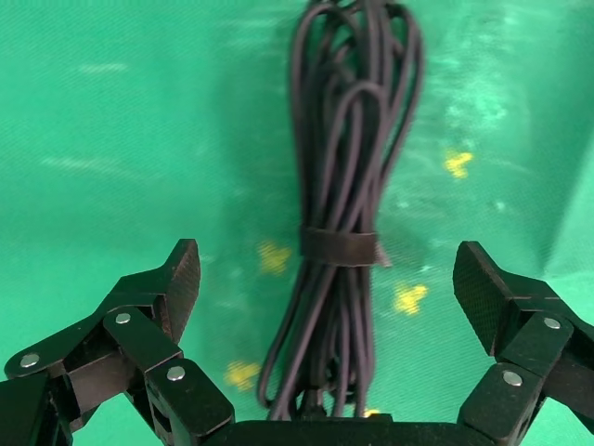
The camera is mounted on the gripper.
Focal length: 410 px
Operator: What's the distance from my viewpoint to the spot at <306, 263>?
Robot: About 16.5 centimetres.
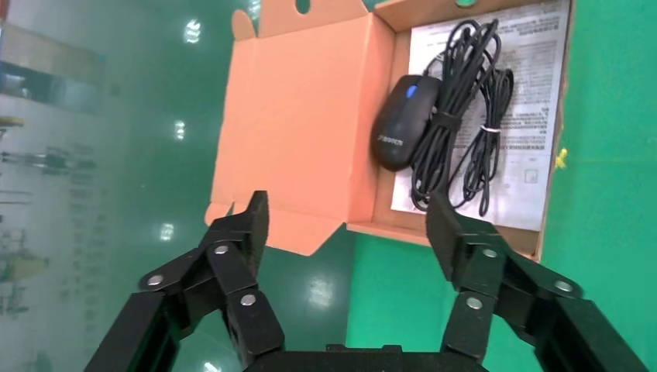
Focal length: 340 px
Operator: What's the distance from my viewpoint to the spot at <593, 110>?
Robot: About 26.9 centimetres.
